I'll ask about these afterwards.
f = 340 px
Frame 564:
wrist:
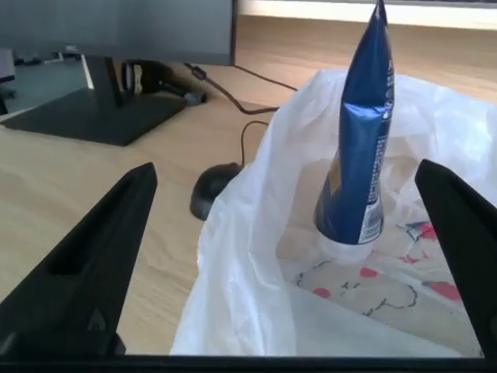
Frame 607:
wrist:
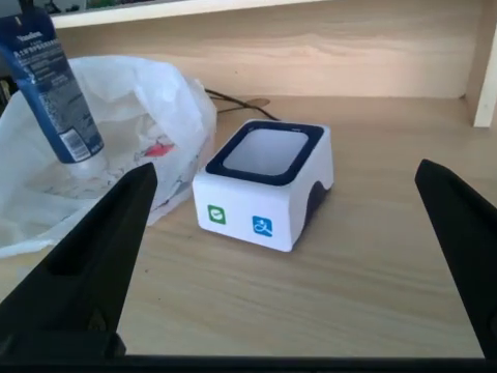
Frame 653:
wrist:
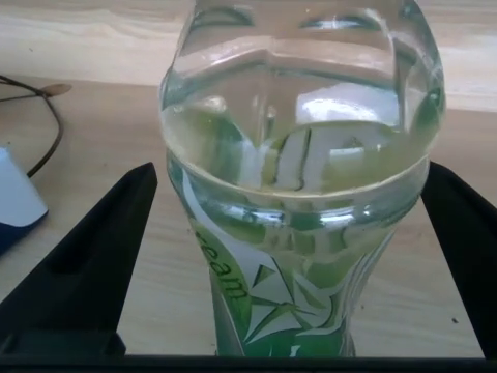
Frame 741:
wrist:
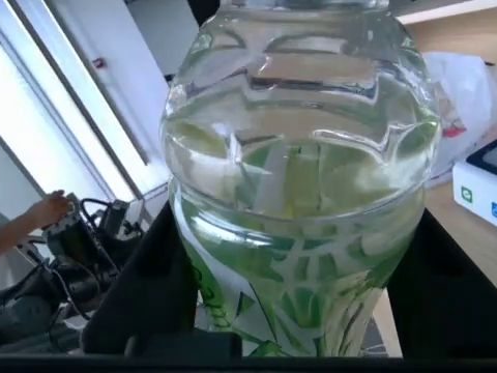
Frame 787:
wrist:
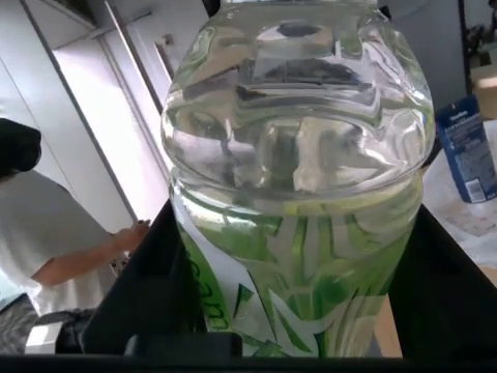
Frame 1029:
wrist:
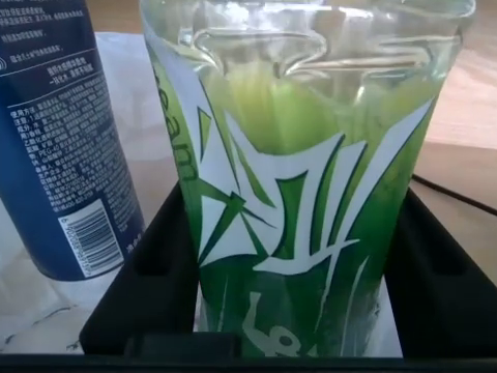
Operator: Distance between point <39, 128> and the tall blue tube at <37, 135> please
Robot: 0.3 centimeters
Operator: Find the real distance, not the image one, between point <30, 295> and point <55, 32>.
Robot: 13.7 centimeters
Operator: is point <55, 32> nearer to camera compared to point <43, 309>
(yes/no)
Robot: Yes
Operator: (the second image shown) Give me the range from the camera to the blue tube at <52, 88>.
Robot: 40.0 centimeters
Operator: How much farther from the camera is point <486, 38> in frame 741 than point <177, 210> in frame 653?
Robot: 38.0 centimeters
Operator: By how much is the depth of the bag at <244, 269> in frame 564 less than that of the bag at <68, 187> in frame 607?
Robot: 24.2 centimeters
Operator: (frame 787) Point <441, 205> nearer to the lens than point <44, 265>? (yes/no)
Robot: Yes
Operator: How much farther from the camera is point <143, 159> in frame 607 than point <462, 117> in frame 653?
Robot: 9.8 centimeters
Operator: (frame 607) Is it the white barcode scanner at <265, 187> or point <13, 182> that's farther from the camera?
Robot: Point <13, 182>
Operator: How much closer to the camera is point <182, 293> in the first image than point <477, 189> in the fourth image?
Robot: 9.9 centimeters
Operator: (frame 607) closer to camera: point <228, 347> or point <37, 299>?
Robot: Point <37, 299>
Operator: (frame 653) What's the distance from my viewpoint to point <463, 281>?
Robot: 9.1 centimeters
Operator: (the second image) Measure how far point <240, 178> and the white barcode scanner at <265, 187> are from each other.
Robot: 2.7 centimeters
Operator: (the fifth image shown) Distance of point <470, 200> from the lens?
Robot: 55.1 centimeters
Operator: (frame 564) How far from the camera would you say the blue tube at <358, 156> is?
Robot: 20.8 centimeters
